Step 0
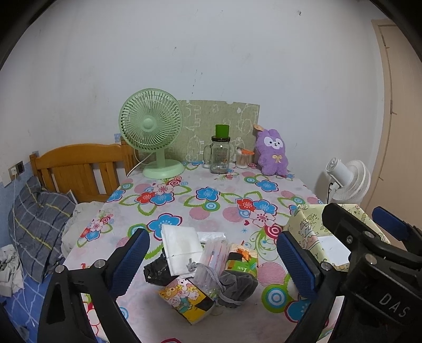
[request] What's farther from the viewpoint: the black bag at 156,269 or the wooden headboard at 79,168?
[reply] the wooden headboard
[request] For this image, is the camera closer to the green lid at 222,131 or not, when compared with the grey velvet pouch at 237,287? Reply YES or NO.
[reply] NO
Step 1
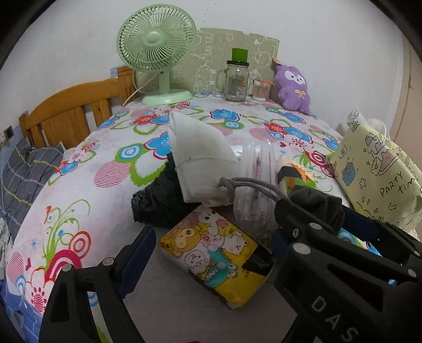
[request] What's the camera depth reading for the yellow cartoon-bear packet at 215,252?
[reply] 98 millimeters
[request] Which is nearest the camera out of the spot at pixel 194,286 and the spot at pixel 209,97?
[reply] the spot at pixel 194,286
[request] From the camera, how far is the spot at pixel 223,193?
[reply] 127 millimeters
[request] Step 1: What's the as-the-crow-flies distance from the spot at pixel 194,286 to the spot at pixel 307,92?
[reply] 669 millimeters
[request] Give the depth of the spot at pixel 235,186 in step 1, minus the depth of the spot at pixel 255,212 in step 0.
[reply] -290 millimeters
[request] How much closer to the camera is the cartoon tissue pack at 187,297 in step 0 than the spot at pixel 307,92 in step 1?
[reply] 274 millimeters
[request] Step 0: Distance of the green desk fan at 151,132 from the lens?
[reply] 463 millimeters
